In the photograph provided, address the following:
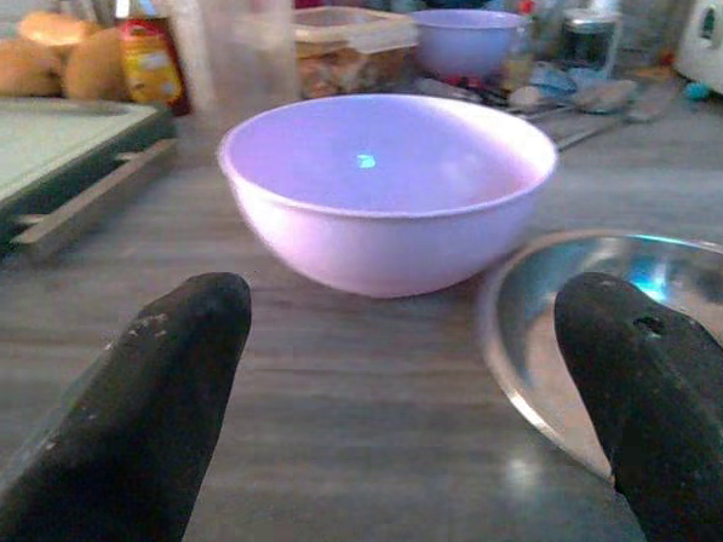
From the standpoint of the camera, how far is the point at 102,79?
16.87 inches

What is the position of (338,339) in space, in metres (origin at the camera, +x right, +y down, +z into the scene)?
(-0.009, 0.028, 0.198)

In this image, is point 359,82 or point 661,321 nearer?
point 661,321

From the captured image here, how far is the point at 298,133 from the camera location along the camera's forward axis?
0.251 meters

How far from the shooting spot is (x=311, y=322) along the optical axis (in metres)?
0.207

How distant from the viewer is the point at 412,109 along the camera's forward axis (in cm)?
26.4

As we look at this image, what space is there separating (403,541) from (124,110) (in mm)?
384

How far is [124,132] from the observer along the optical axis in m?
0.353

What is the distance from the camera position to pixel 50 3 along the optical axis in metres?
0.593

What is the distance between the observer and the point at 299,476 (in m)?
0.149

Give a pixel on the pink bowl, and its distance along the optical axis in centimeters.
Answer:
(390,183), 26.2 centimeters

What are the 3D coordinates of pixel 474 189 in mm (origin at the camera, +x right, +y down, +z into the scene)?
(57, -41, 241)

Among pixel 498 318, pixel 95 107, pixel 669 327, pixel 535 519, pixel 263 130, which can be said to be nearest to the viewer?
pixel 669 327

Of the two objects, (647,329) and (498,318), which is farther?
(498,318)

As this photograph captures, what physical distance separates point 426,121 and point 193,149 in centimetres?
20.0

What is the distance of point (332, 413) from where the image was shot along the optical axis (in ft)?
0.552

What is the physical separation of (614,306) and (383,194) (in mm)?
189

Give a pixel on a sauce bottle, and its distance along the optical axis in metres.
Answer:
[150, 53], 0.417 metres

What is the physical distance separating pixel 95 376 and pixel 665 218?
30.7 centimetres
